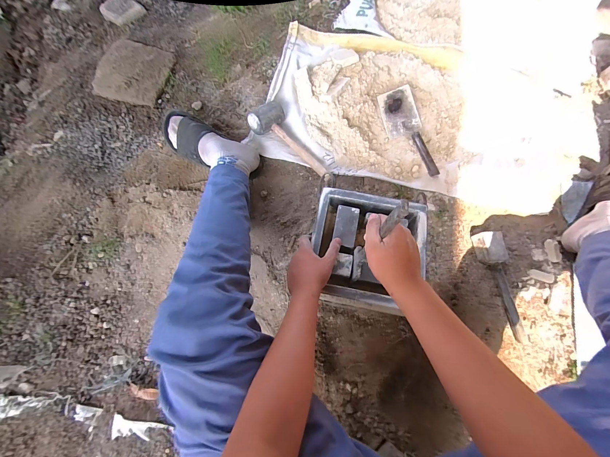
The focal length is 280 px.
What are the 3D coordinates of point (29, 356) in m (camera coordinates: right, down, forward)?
(-0.614, 0.285, 0.615)

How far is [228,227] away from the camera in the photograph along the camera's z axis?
550 millimetres

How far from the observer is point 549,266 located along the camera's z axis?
0.707 m

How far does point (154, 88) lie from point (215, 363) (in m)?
0.832

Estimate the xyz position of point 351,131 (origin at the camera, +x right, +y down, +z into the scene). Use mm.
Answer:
(135, -283, 800)

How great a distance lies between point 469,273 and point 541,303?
0.180m

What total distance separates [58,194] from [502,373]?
1008 millimetres

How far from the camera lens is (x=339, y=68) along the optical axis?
2.704ft

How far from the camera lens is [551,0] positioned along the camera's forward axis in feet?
3.266

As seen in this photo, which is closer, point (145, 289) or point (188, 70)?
point (145, 289)

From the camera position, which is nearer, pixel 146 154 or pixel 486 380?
pixel 486 380

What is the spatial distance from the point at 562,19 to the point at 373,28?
2.269ft

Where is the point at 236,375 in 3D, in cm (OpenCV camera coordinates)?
(-9.4, 20.2, 37.8)

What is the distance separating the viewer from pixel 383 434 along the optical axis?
1.860 ft

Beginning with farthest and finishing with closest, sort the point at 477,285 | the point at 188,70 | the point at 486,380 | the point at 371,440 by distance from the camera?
the point at 188,70 > the point at 477,285 > the point at 371,440 > the point at 486,380

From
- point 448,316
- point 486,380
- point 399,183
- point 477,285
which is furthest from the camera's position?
point 399,183

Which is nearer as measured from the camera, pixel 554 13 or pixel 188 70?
pixel 188 70

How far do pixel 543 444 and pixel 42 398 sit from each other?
87.0 centimetres

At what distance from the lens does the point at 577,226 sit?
687 mm

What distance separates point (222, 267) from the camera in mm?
470

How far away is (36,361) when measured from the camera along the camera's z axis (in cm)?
61.2

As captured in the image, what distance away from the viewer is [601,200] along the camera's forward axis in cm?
67.0

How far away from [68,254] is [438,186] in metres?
0.998
